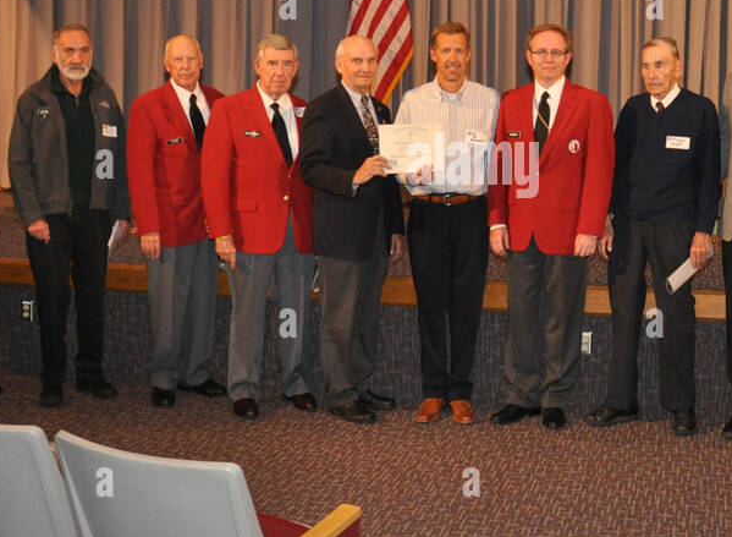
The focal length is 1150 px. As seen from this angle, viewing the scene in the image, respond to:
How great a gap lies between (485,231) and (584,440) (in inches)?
40.8

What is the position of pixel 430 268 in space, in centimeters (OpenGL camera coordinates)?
(30, 0, -523)

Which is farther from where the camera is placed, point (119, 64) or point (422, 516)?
point (119, 64)

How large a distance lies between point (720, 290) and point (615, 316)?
85 cm

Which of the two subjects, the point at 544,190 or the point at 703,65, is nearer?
the point at 544,190

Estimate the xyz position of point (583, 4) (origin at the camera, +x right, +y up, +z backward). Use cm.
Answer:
(170, 206, -876)

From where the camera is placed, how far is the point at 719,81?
8.58 metres

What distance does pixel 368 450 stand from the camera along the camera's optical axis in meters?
4.92

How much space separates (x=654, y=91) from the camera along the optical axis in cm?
495

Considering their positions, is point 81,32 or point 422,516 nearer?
point 422,516

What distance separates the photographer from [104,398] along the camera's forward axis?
19.1 feet

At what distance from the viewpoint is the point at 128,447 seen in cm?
507

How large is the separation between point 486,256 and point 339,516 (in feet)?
9.36

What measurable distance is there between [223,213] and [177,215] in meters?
0.30

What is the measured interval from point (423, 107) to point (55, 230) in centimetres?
187

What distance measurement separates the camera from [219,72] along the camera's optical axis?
32.2 ft

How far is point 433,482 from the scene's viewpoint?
4.50 meters

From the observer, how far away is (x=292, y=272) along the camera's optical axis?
5.40 metres

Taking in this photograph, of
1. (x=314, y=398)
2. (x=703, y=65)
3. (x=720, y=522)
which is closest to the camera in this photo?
(x=720, y=522)

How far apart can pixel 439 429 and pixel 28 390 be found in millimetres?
2215

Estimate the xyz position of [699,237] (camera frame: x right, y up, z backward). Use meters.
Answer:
(1.45, 0.13, -4.88)

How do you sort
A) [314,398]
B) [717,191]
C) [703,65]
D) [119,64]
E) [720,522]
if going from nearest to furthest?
[720,522], [717,191], [314,398], [703,65], [119,64]

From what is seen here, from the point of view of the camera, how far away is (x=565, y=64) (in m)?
5.02
